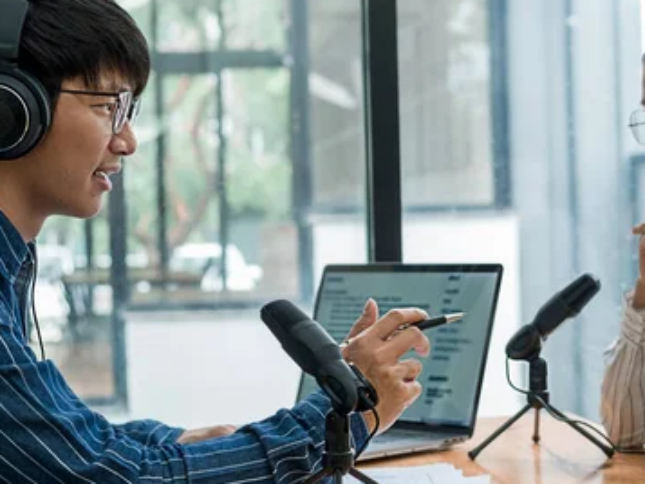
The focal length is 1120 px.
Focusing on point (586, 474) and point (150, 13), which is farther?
point (150, 13)

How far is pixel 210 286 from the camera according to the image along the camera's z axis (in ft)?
8.77

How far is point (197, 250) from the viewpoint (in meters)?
2.66

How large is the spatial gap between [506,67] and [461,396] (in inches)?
48.1

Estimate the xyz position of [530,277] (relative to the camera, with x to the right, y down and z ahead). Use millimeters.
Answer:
(518, 88, 2782)

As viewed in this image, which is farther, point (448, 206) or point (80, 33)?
point (448, 206)

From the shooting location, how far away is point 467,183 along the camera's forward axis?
2736mm

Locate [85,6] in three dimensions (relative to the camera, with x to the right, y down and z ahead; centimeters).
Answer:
(-27, -27, 127)

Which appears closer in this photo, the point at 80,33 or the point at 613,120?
the point at 80,33

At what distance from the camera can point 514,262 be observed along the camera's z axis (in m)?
2.78

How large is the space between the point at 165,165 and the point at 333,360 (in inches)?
62.2

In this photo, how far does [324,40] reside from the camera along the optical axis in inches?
106

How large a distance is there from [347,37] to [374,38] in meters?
0.26

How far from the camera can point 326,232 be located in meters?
2.70

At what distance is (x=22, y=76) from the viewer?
1.21 meters

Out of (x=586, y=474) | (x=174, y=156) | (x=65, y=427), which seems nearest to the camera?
(x=65, y=427)

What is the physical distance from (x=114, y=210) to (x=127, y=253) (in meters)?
0.11

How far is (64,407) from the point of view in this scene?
3.68 ft

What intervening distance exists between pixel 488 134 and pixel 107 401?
3.73 ft

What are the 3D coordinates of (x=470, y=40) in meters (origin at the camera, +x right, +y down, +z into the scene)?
(0.37, -0.51, 2.81)

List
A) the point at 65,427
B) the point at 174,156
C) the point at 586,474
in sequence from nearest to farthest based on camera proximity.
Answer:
the point at 65,427, the point at 586,474, the point at 174,156

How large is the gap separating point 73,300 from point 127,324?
0.14 m

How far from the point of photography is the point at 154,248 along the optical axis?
8.65 ft
